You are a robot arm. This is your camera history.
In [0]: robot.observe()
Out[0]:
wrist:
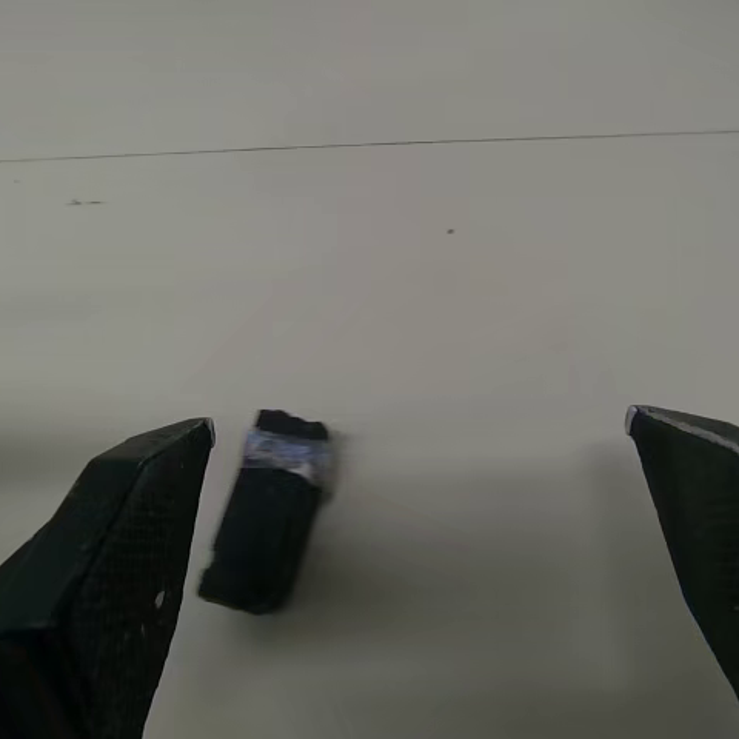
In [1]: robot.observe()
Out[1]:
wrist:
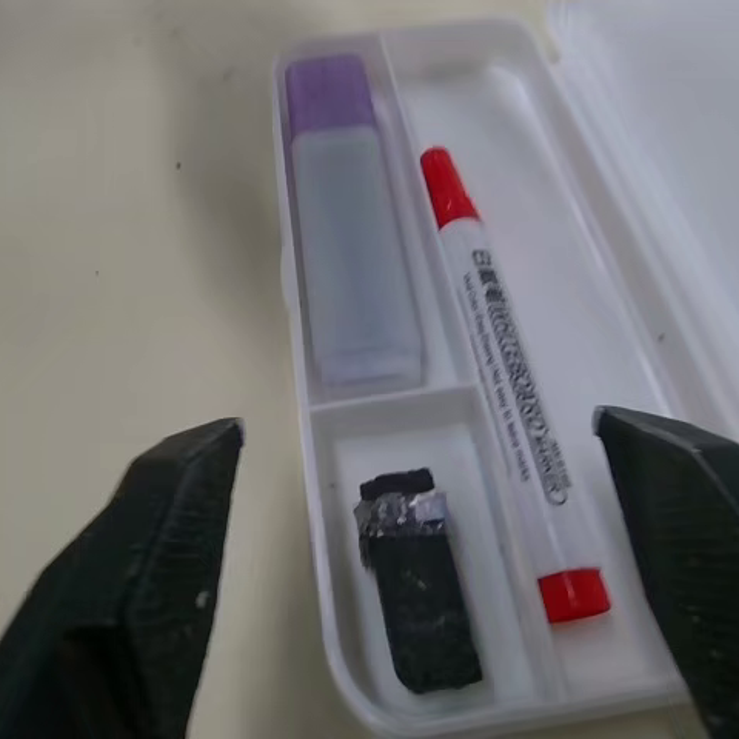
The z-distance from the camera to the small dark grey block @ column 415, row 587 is 5 inches.
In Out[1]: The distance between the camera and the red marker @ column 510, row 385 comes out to 6 inches.
